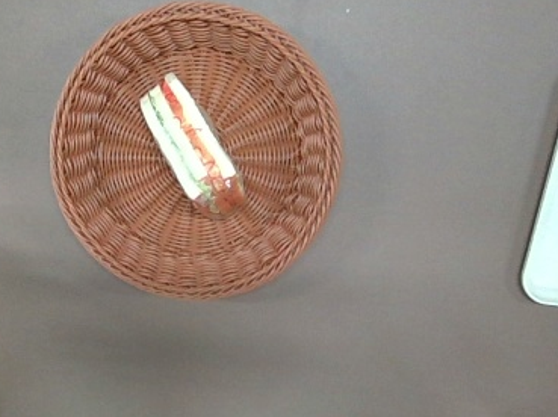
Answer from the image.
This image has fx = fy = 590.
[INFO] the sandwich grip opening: 5.0 cm
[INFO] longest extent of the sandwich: 14.3 cm
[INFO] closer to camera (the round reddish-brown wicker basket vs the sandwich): The sandwich
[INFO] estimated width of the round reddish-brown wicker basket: 29.1 cm
